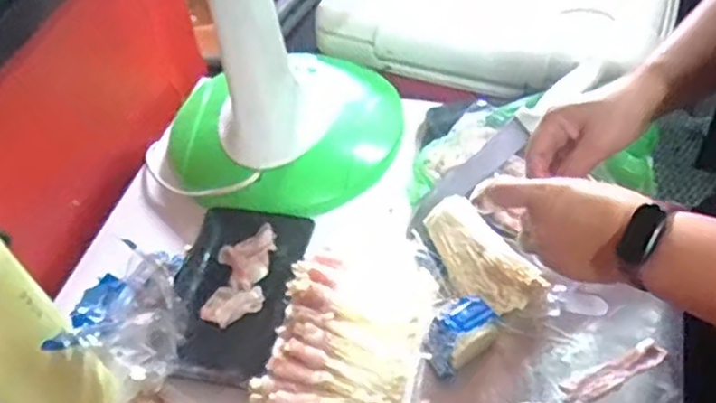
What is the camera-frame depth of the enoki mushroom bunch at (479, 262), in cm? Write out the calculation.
Edges: (429, 213), (525, 307)
Real size across the line of sight ~ 13.5 cm
Size in the image = sqrt((525 - 429)**2 + (307 - 213)**2) = 134 px
Focal length ~ 700 px
Depth = focal length * real size / size in the image = 700 * 13.5 / 134 = 70.5 cm
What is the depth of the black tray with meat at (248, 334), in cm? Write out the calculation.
Edges: (259, 212), (200, 380)
Real size across the line of sight ~ 18.5 cm
Size in the image = sqrt((259 - 200)**2 + (380 - 212)**2) = 178 px
Depth = focal length * real size / size in the image = 700 * 18.5 / 178 = 72.8 cm
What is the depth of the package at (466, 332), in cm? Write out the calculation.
Edges: (427, 361), (492, 309)
Real size across the line of sight ~ 7.7 cm
Size in the image = sqrt((492 - 427)**2 + (361 - 309)**2) = 83 px
Depth = focal length * real size / size in the image = 700 * 7.7 / 83 = 64.9 cm
